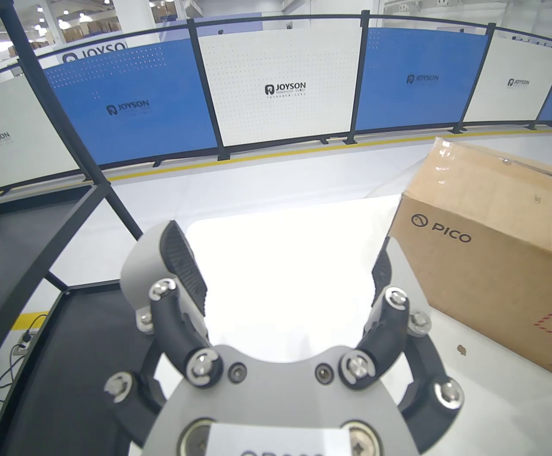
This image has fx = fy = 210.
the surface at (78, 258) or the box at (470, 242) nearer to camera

The box at (470, 242)

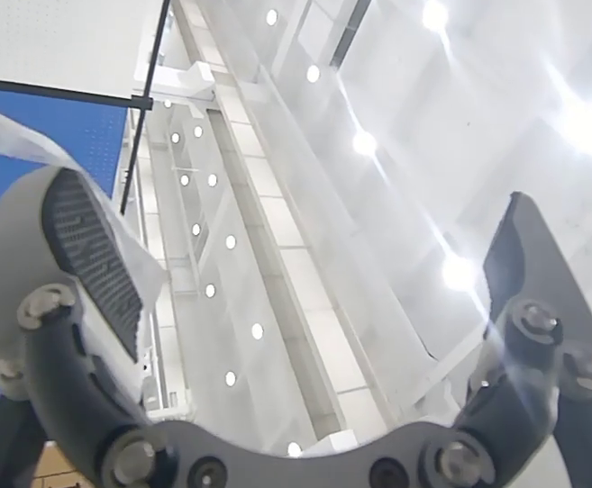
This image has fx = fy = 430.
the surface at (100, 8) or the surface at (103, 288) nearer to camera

The surface at (103, 288)

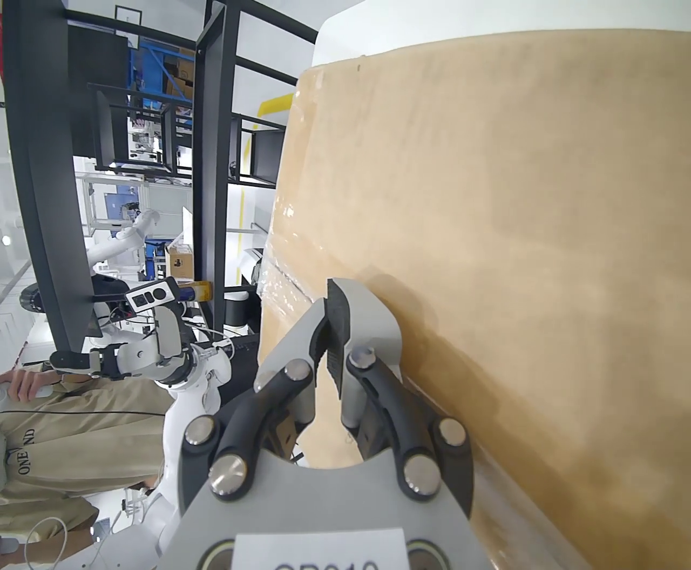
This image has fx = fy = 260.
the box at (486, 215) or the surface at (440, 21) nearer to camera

The box at (486, 215)

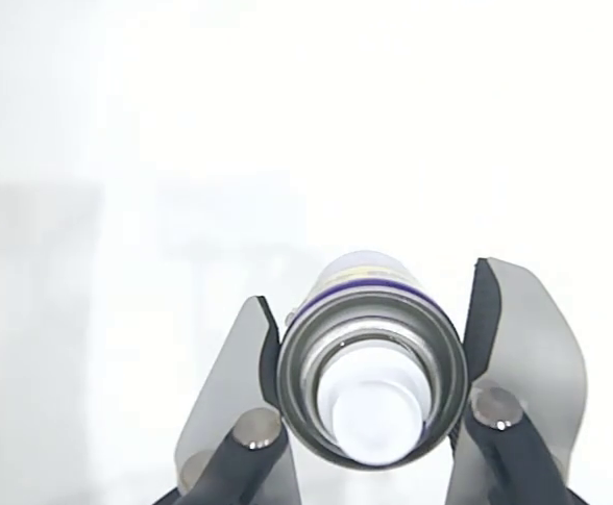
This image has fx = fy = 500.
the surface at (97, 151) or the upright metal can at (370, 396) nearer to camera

The upright metal can at (370, 396)

